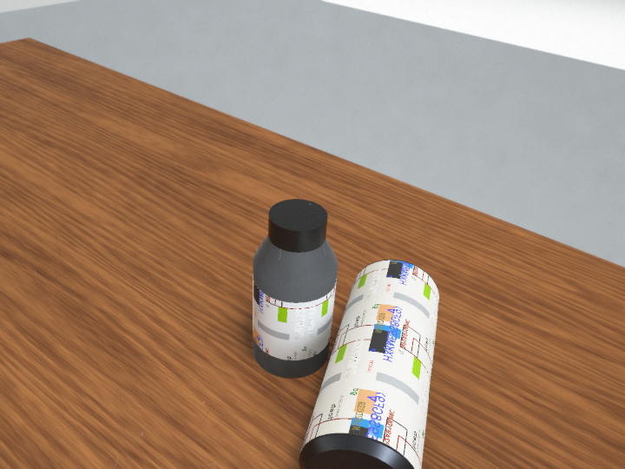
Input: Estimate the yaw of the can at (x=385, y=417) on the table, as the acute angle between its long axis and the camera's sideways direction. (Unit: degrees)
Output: 75
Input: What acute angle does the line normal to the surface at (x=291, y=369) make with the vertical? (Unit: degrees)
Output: 90
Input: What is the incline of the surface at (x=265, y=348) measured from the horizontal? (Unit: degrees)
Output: 89
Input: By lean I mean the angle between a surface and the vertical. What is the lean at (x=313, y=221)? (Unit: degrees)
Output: 90
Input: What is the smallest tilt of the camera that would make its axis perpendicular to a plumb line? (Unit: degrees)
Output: 35
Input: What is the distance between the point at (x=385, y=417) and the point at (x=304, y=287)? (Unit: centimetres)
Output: 7.6
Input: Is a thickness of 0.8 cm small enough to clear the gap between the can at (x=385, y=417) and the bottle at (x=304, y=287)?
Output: no
